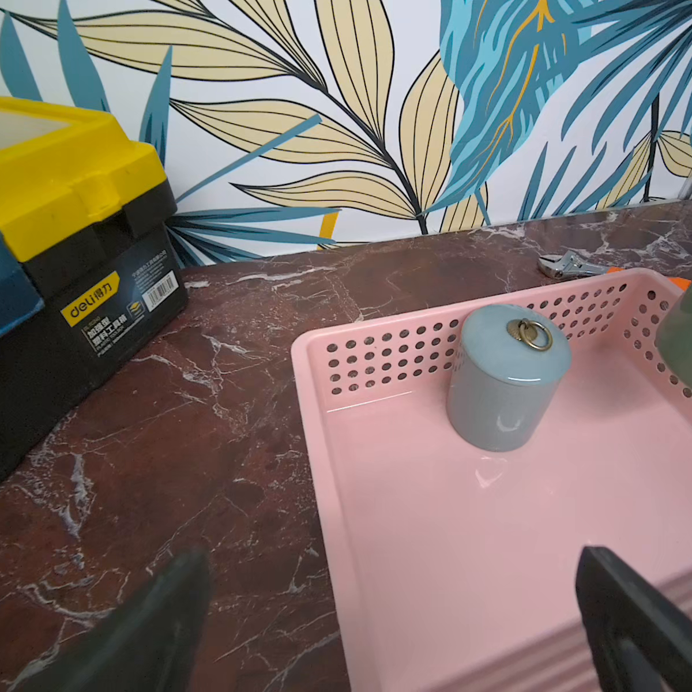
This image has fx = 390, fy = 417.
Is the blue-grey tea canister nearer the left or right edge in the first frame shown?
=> right
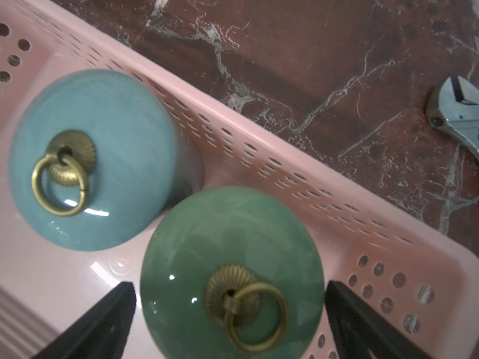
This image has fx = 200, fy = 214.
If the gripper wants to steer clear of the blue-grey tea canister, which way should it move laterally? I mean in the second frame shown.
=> right
